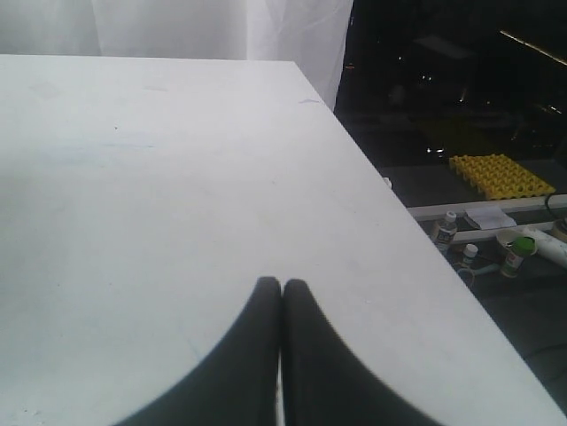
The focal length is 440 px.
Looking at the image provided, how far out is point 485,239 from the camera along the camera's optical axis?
170.3cm

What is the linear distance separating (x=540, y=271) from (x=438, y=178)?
2.099 feet

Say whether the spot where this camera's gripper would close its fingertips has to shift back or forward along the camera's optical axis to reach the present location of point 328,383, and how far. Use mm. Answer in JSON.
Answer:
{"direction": "back", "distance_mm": 50}

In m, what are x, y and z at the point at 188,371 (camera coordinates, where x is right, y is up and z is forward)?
(-0.059, -0.110, 0.274)

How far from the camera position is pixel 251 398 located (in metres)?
0.065

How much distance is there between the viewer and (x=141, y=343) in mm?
287

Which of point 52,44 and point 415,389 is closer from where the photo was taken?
point 415,389

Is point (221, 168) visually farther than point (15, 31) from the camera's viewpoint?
No

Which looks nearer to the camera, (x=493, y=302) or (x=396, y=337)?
(x=396, y=337)

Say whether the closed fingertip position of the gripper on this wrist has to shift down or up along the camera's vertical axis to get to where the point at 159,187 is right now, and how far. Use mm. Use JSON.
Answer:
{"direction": "up", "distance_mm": 39}

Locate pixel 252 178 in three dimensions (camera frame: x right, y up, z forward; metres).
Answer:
(-0.032, 0.016, 0.455)

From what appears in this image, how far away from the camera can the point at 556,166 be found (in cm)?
247.3

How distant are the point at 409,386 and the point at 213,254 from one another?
0.574ft

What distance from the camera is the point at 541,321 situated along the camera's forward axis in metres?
1.501

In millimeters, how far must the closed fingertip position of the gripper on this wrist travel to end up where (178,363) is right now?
186

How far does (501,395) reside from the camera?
28.2 cm

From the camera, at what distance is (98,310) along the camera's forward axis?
0.304m

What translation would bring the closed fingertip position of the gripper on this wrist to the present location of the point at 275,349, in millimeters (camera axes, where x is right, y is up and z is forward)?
(-1, 2, -35)

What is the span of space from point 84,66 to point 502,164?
213.2 centimetres

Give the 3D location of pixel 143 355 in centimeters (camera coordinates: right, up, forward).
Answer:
(-8.8, -10.2, 28.0)

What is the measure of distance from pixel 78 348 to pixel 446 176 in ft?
6.959

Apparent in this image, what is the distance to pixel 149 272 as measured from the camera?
0.336 meters

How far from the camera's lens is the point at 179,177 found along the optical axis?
442 mm

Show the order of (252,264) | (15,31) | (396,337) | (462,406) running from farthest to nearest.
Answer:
1. (15,31)
2. (252,264)
3. (396,337)
4. (462,406)

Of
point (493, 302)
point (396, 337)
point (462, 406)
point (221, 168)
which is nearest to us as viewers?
point (462, 406)

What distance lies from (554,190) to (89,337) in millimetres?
2291

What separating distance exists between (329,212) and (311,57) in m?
0.523
